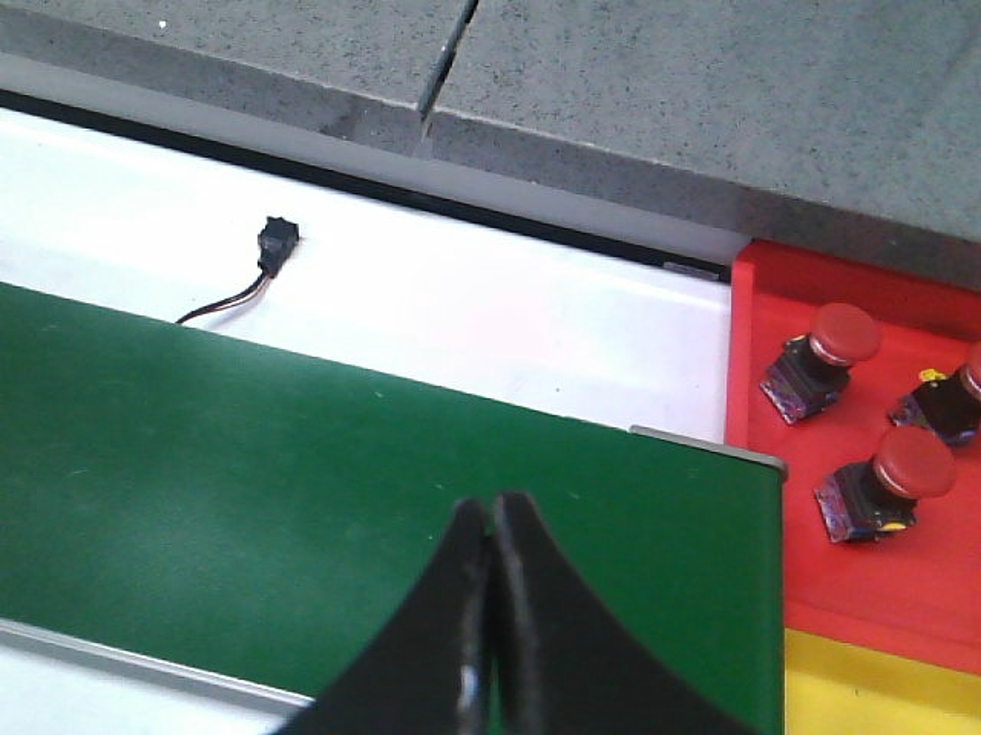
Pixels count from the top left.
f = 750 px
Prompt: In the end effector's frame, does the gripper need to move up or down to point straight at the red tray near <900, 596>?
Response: down

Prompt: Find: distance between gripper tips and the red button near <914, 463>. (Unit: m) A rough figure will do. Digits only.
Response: 0.32

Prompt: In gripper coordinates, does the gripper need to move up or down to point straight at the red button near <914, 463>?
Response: down

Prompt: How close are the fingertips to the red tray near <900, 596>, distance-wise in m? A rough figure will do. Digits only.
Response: 0.37

